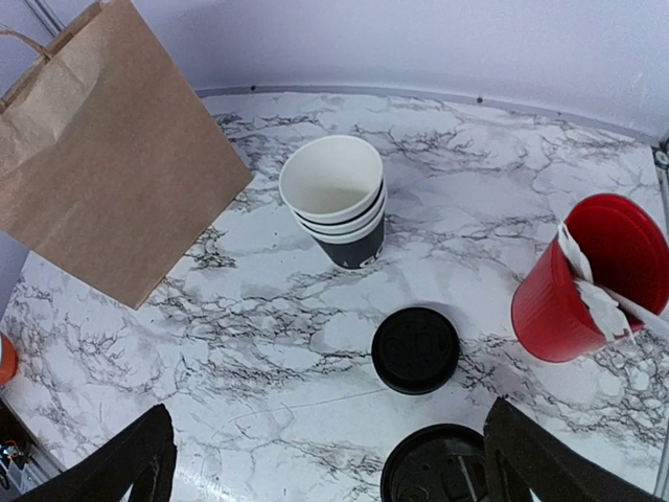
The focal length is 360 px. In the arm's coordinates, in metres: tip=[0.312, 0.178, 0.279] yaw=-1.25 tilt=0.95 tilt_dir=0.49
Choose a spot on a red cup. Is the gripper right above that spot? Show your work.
Red cup: pixel (623, 245)
Going straight down, the gripper lands at: (388, 422)
Error right in the picture ≈ 0.228 m
Error up in the picture ≈ 0.114 m
Picture right, in the arm's axes = (cos(yaw), sin(yaw)) = (cos(-1.25), sin(-1.25)) = (0.315, -0.949)
Picture up, in the arm's axes = (-sin(yaw), cos(yaw)) = (0.949, 0.315)
Move = error right × picture right + error up × picture up = 0.228 × (0.315, -0.949) + 0.114 × (0.949, 0.315) = (0.180, -0.180) m
Goal = tip + move = (0.312, 0.178) + (0.180, -0.180) = (0.492, -0.002) m
Length of the move = √(0.180² + (-0.180)²) = 0.255 m
Lined up (within 0.02 m)? 0.255 ≥ 0.02, so no
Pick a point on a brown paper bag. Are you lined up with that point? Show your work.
Brown paper bag: pixel (119, 167)
Going straight down, the gripper lands at: (388, 422)
Error right in the picture ≈ -0.261 m
Error up in the picture ≈ 0.246 m
Picture right, in the arm's axes = (cos(yaw), sin(yaw)) = (cos(-1.25), sin(-1.25)) = (0.315, -0.949)
Picture up, in the arm's axes = (-sin(yaw), cos(yaw)) = (0.949, 0.315)
Move = error right × picture right + error up × picture up = -0.261 × (0.315, -0.949) + 0.246 × (0.949, 0.315) = (0.151, 0.325) m
Goal = tip + move = (0.312, 0.178) + (0.151, 0.325) = (0.463, 0.503) m
Length of the move = √(0.151² + 0.325²) = 0.358 m
Lined up (within 0.02 m)? 0.358 ≥ 0.02, so no
